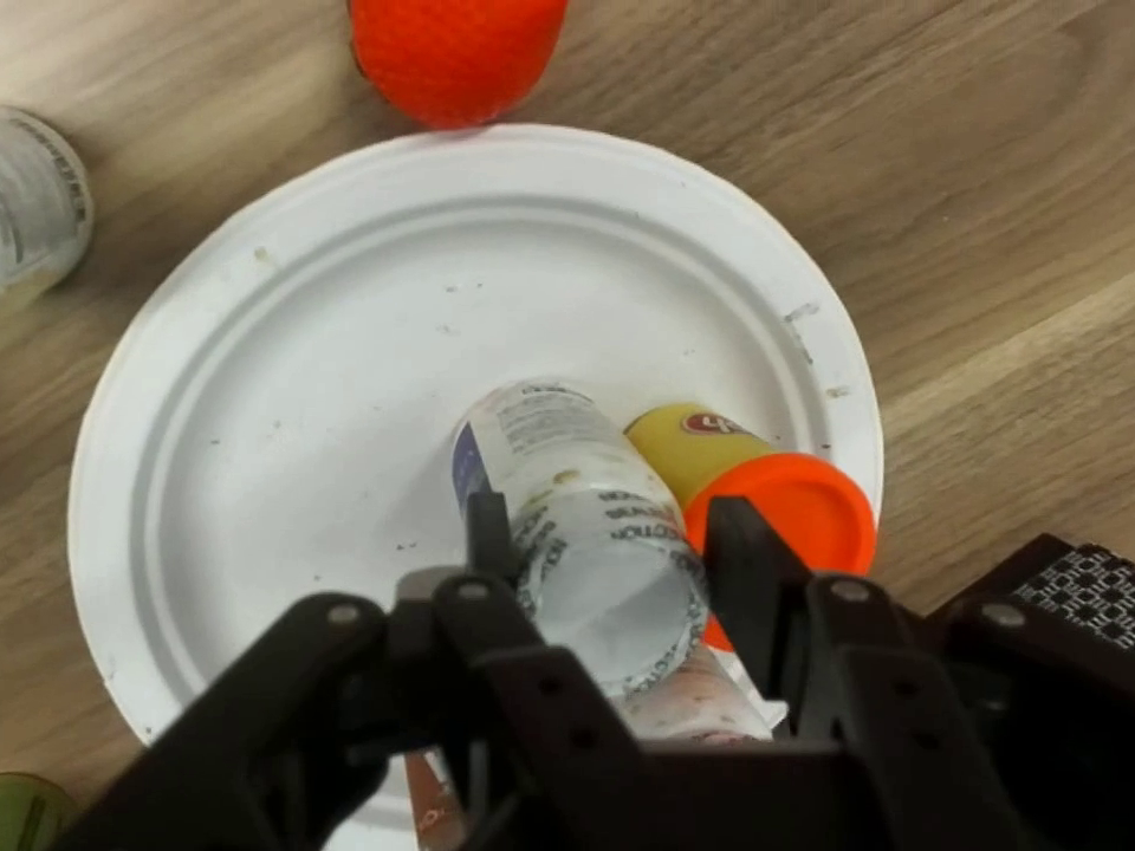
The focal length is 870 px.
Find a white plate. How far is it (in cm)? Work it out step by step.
Position in the image: (260, 414)
Endpoints: (68, 502), (821, 270)
Size in pixels = √((821 − 68)² + (502 − 270)²) = 788 px
Actual size ≈ 19.4 cm
Depth = focal length × actual size ÷ size in pixels = 870 × 19.4 ÷ 788 = 21.4 cm
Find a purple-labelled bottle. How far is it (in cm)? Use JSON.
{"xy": [588, 501], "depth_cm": 16.0}
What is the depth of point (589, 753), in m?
0.09
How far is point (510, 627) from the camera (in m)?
0.12
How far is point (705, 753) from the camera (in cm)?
9.6
